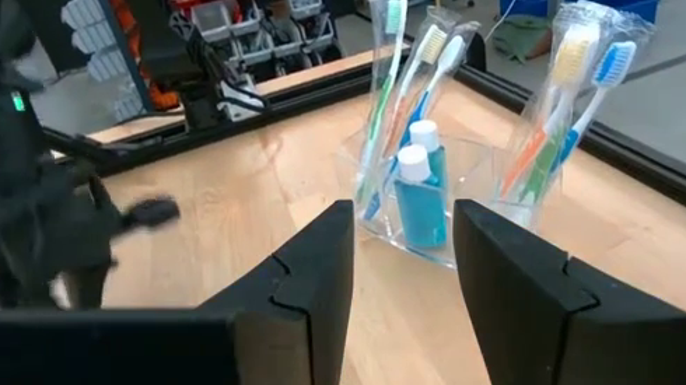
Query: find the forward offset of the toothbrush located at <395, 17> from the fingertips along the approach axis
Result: approx. 30.7 centimeters
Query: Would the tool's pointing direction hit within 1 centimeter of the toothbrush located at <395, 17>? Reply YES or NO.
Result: NO
